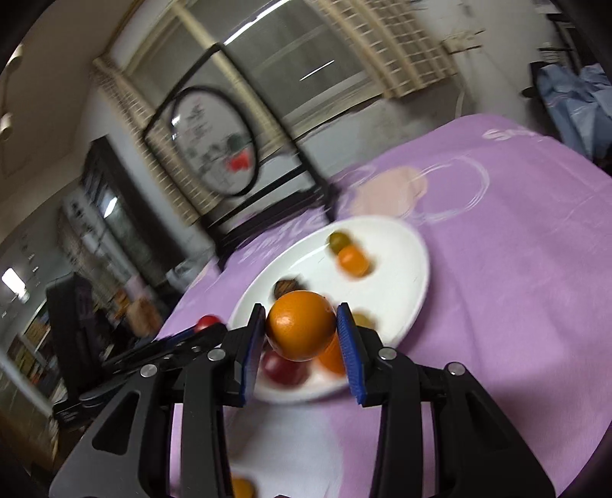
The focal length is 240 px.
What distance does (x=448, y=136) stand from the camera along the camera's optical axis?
379 mm

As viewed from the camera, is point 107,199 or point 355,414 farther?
point 107,199

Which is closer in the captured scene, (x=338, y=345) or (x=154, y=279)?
(x=338, y=345)

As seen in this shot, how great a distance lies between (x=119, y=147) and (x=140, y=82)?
0.54 metres

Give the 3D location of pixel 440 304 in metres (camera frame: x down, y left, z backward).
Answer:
(0.048, -0.122, -0.179)

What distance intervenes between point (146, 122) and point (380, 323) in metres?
1.44

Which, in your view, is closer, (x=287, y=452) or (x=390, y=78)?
(x=287, y=452)

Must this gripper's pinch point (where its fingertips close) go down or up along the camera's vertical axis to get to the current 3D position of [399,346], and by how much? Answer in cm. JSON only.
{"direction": "down", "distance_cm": 4.5}

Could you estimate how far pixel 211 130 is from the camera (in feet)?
1.45

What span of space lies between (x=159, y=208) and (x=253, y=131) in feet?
4.76

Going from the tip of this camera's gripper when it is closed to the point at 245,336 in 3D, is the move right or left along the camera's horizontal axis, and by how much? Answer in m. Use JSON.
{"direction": "left", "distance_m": 0.025}

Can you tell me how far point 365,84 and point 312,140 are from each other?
1.213 ft

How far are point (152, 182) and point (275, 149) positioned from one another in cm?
96.7

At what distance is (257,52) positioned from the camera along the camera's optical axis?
0.84 m

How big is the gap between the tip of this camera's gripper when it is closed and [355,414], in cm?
10.2

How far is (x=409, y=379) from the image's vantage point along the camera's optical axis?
2.40 inches

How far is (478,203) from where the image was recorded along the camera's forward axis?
8.77 inches

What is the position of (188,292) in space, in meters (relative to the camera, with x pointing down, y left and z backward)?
(0.118, 0.325, -0.605)

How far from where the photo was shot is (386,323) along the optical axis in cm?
19.9

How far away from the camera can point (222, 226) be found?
0.66m

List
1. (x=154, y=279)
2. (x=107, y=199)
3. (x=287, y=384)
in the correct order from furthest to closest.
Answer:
1. (x=154, y=279)
2. (x=107, y=199)
3. (x=287, y=384)

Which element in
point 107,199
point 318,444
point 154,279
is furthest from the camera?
point 154,279

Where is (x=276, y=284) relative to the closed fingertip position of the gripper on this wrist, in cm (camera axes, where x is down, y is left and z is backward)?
(0.9, 3.6, -18.0)

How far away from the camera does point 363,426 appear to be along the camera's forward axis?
136 millimetres

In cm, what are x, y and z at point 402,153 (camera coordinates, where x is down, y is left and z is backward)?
(-21.1, -21.8, -45.0)

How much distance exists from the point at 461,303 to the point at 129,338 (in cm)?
409.1

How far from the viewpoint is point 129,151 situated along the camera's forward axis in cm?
123.6
